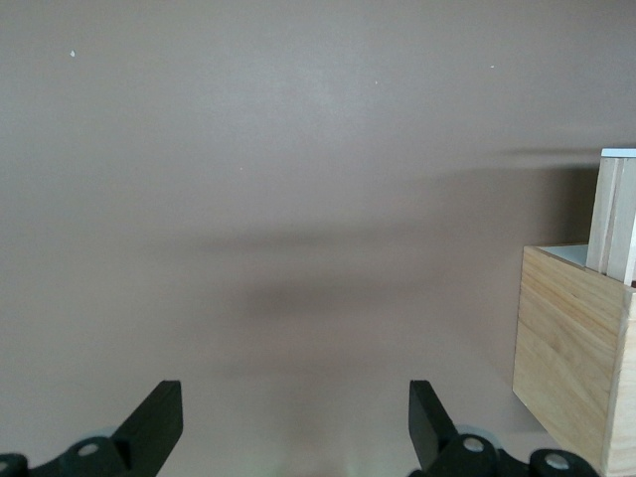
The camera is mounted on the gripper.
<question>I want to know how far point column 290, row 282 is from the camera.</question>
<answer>590 mm.</answer>
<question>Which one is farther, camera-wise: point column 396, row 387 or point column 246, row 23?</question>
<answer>Point column 396, row 387.</answer>
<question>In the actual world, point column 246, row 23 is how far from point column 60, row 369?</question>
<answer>597 mm.</answer>
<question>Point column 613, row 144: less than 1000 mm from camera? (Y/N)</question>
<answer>Y.</answer>
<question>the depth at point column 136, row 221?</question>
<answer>558 mm.</answer>
